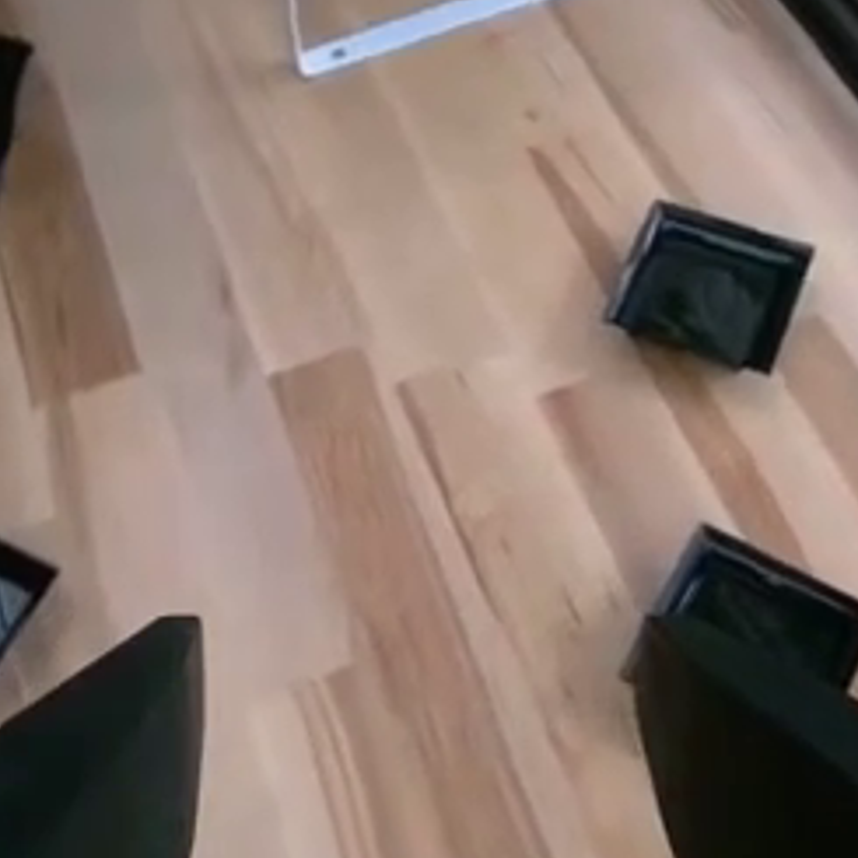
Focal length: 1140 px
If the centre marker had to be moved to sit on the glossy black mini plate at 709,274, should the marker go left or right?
right
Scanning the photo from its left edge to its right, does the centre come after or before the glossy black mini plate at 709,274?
before
